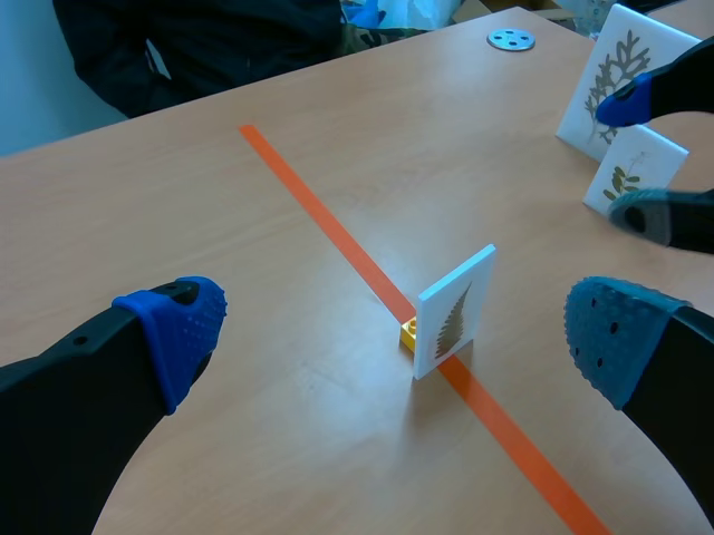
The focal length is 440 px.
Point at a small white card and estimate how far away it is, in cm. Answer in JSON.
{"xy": [643, 161], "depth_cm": 38.8}
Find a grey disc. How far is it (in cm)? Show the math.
Location: (511, 39)
Edges: (488, 39), (534, 39)
Size in pixels = 534 - 488 = 46 px
True size: about 7.1 cm
Depth = focal length * true size / size in pixels = 440 * 7.1 / 46 = 67.9 cm
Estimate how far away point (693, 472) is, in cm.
8.0
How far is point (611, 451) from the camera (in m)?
0.303
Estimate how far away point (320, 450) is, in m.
0.305
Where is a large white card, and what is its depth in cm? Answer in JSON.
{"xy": [636, 44], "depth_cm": 42.8}
